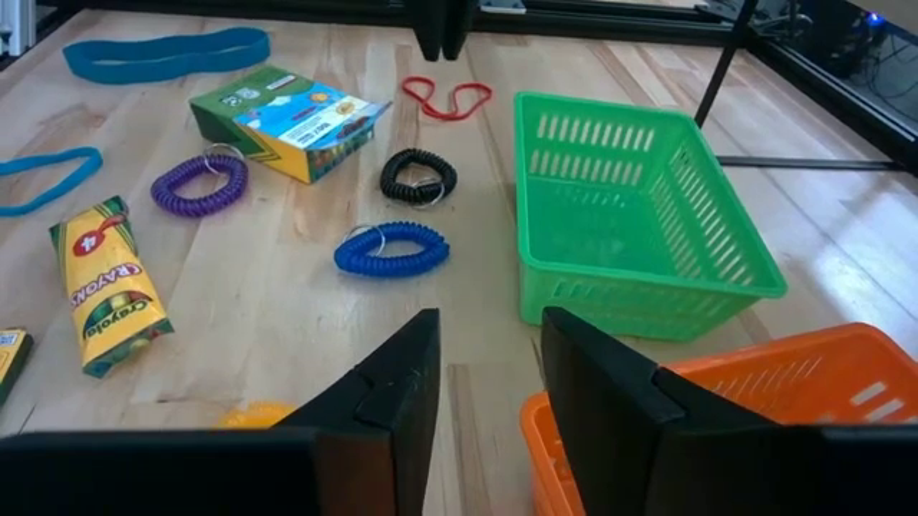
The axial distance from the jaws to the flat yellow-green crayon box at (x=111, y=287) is 8.6 cm.
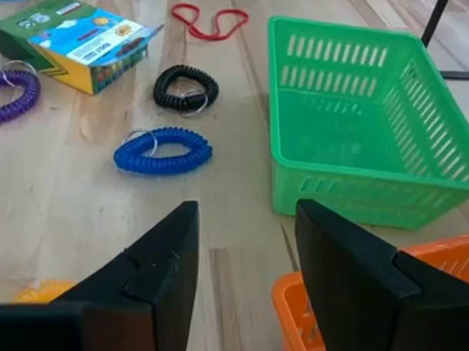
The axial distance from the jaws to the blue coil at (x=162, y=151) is 15.1 cm.
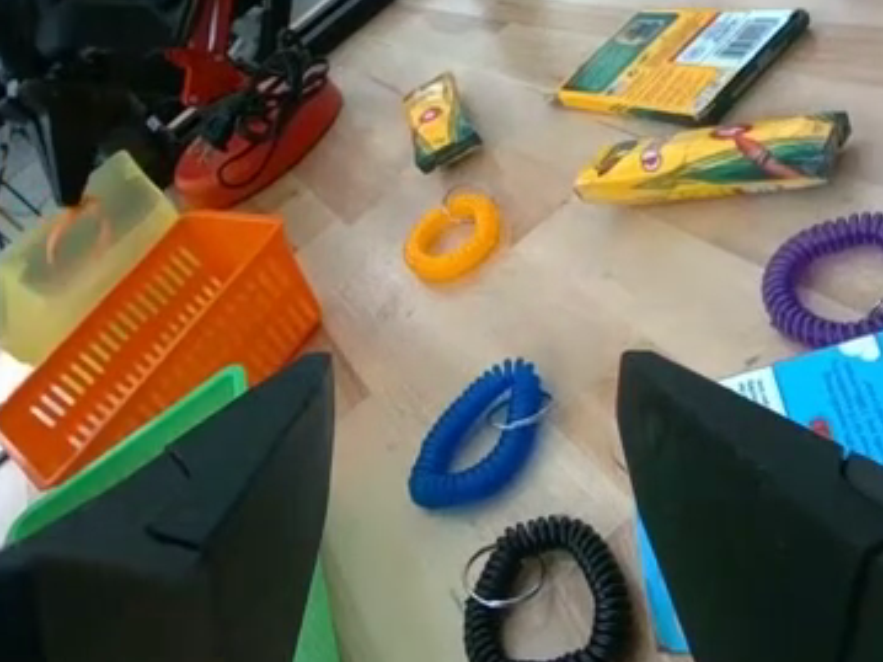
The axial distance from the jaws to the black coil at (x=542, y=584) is 8.3 cm.
